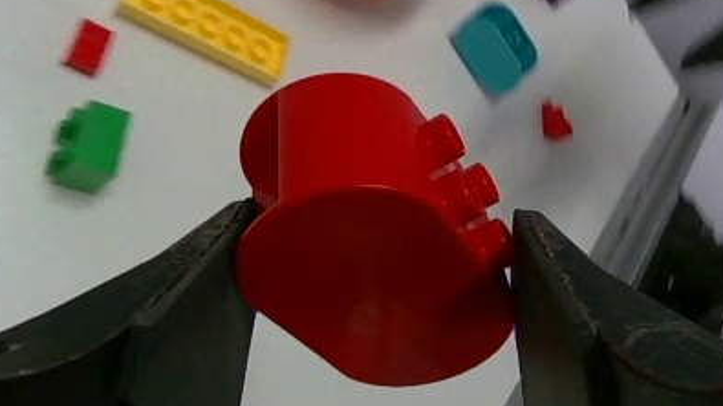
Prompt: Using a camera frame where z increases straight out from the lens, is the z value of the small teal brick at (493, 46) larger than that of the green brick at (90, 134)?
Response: yes

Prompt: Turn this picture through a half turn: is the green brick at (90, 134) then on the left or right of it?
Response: right

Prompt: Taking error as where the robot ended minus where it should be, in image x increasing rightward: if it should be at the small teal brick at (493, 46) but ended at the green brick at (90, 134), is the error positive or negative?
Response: negative

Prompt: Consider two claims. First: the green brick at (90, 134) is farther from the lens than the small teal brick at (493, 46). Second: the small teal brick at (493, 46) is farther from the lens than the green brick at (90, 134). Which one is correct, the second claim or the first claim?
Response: the second claim

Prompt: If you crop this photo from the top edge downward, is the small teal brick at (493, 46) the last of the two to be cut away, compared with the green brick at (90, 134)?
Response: no

